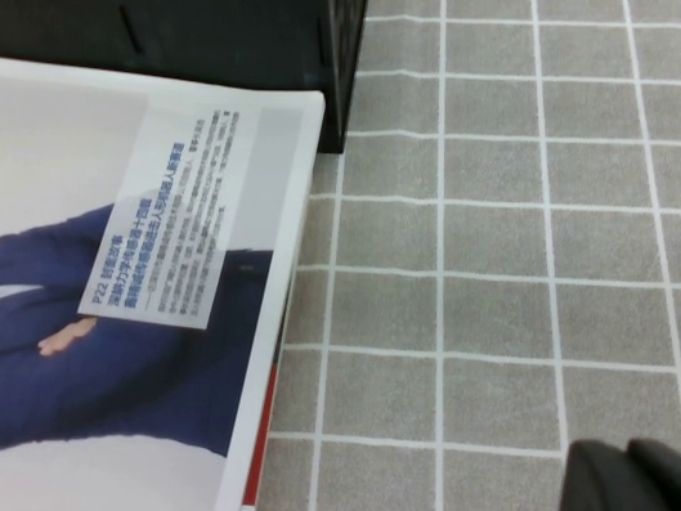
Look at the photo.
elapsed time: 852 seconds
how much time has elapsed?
852 seconds
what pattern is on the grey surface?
a grid of white lines
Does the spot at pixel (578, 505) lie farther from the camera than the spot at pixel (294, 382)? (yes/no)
no
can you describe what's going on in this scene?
a magazine with chinese text and a picture of someone in dark blue clothing lies on the left, with a black object resting at its top edge. the rest of the view is a grey surface with white grid lines. a dark, blurry shape, probably part of the gripper, pokes in at the bottom right.
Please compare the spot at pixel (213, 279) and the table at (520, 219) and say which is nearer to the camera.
the spot at pixel (213, 279)
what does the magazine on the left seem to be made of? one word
paper
